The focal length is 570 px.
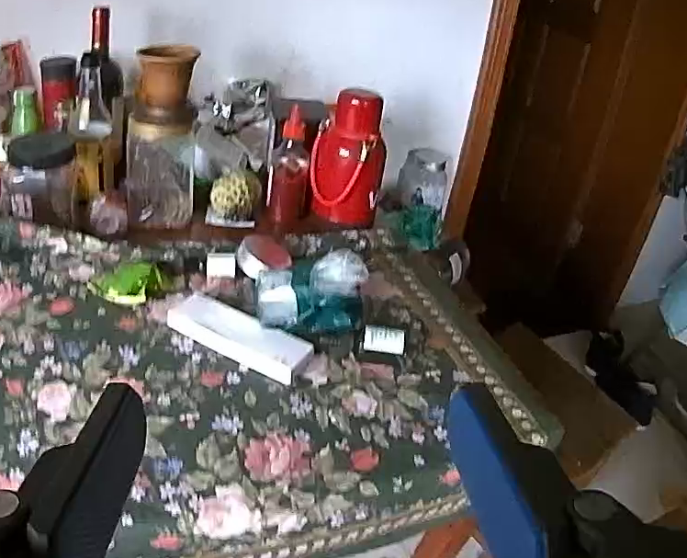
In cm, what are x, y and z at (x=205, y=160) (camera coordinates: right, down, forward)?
(-21.0, -18.1, 83.1)

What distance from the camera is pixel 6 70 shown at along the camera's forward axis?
0.79 m

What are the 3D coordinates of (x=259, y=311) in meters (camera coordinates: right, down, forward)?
(-0.090, 0.035, 0.605)

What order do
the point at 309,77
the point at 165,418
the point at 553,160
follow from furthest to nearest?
1. the point at 553,160
2. the point at 309,77
3. the point at 165,418

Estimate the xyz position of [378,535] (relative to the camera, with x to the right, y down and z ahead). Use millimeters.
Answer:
(38, 252, 516)

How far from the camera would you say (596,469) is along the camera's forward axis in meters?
0.88

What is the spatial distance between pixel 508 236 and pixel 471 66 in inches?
46.90

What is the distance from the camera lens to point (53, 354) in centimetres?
52.3

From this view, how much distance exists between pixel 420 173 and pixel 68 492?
1150 mm

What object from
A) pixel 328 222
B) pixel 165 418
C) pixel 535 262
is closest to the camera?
pixel 165 418

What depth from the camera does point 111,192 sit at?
0.72 m

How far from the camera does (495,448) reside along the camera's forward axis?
0.10 m

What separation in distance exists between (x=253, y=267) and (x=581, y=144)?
1.58 m

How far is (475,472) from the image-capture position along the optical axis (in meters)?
0.11

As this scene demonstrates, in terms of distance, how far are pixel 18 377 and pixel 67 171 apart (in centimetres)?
27.8

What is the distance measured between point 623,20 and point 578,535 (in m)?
1.93

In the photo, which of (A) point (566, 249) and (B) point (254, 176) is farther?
(A) point (566, 249)

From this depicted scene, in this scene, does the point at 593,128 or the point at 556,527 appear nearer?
the point at 556,527

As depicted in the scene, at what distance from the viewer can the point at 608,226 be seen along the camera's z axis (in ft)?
5.98

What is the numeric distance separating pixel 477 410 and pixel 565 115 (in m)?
2.01

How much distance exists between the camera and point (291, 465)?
0.47 m

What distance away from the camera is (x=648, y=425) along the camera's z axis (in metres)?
1.56

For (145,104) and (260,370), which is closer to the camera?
(260,370)
